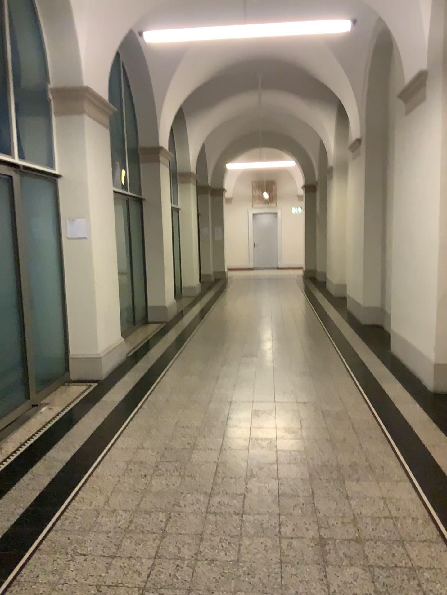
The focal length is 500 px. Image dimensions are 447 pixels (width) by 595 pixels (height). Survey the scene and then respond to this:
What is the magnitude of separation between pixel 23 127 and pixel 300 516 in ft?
12.9

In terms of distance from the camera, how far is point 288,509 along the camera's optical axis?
2740 mm

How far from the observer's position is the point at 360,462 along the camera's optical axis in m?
3.25

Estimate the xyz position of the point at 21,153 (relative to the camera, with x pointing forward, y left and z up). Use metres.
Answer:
(4.45, 1.81, 1.24)

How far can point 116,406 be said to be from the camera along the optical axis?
175 inches

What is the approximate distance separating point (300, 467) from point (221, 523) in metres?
0.78

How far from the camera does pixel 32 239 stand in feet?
15.8

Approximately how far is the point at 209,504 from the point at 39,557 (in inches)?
36.0

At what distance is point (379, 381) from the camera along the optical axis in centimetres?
486

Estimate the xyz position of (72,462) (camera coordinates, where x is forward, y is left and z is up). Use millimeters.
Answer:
(3365, 1020, -1166)

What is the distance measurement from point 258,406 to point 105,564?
221 centimetres

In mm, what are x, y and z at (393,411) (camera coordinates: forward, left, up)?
(4082, -1407, -993)

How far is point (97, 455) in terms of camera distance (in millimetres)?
3463

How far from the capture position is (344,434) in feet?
12.1

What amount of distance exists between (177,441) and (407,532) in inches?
67.6

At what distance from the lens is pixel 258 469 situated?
3.20 m

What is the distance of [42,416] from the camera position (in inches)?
166
